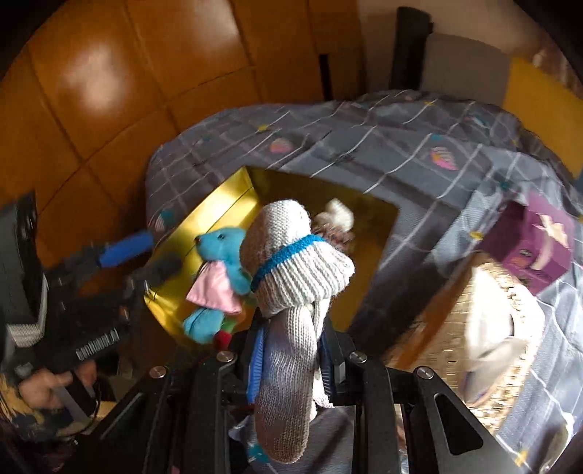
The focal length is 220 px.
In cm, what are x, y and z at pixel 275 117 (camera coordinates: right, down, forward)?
(-4.4, -42.5, 60.0)

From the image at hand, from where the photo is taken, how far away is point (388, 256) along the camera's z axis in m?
0.268

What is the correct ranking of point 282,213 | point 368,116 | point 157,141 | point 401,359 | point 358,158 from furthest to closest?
point 157,141, point 368,116, point 358,158, point 401,359, point 282,213

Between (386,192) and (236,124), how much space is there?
0.559m

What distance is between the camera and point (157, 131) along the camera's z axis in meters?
0.643

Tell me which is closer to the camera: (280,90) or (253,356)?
(253,356)

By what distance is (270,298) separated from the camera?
97 mm

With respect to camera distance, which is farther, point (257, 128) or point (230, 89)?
point (230, 89)

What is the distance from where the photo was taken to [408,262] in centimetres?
25.4

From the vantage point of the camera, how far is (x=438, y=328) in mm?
123

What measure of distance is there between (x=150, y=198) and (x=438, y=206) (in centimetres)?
63.6

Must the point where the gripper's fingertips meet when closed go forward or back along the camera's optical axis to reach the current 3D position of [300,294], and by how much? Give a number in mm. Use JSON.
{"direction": "back", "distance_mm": 36}

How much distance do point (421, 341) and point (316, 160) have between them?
384 millimetres

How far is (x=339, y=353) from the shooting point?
0.265 feet

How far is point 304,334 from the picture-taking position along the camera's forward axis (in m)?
0.090

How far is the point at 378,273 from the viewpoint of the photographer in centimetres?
25.9

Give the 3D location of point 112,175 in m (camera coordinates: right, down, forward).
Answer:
(-0.677, -0.303, 0.614)

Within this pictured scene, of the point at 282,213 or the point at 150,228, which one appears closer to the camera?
the point at 282,213

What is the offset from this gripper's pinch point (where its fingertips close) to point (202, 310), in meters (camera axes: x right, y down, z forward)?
(-0.106, 0.029, 0.119)

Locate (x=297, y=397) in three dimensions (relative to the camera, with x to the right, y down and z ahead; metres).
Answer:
(0.003, 0.057, 0.077)

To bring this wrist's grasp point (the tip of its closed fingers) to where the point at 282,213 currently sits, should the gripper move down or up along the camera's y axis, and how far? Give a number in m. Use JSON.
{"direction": "up", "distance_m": 0.056}

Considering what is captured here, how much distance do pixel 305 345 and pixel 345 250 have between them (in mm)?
190

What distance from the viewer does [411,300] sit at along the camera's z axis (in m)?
0.230

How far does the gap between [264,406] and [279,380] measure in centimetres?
1.4

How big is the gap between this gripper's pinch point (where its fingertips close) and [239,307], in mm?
143

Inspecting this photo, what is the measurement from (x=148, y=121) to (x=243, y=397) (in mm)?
911

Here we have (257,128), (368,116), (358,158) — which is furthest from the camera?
(257,128)
